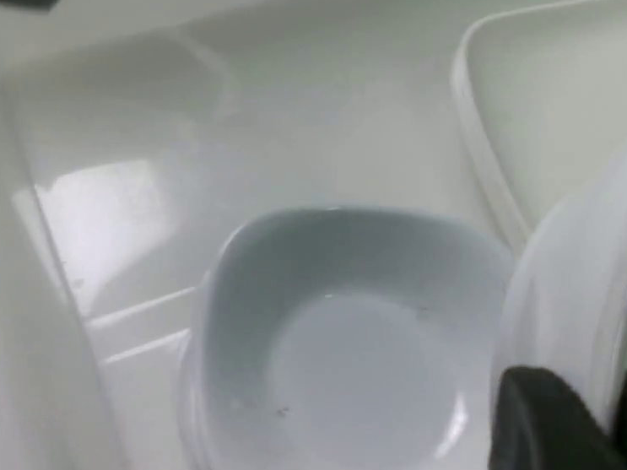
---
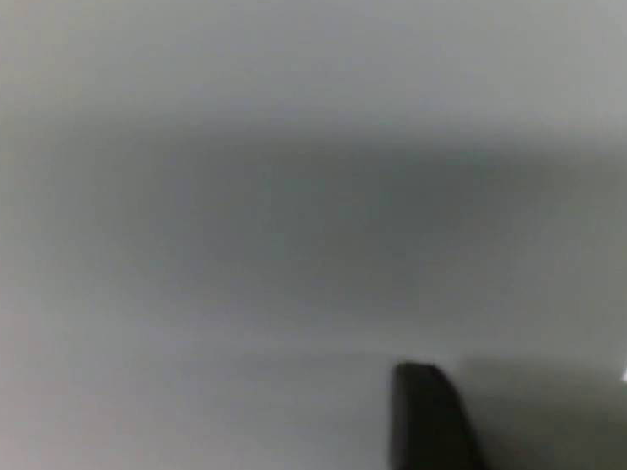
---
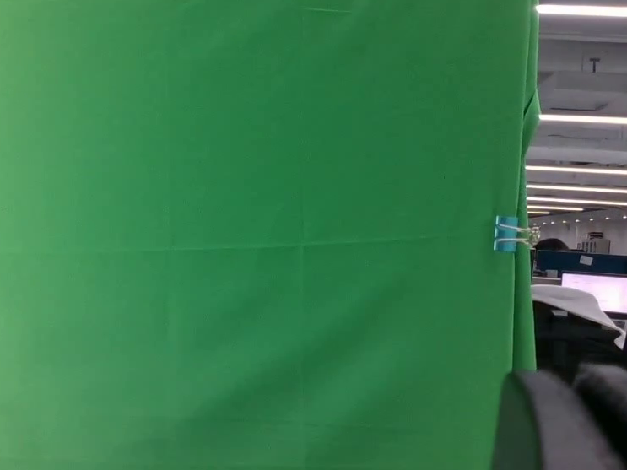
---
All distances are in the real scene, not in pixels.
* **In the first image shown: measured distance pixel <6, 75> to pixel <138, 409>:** 19.5 centimeters
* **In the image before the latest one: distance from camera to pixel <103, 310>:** 13.1 centimeters
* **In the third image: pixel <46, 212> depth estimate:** 69.3 centimeters
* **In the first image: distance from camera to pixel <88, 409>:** 31.3 centimeters
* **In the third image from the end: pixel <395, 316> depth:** 29.9 centimeters
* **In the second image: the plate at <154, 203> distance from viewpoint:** 12.5 centimeters
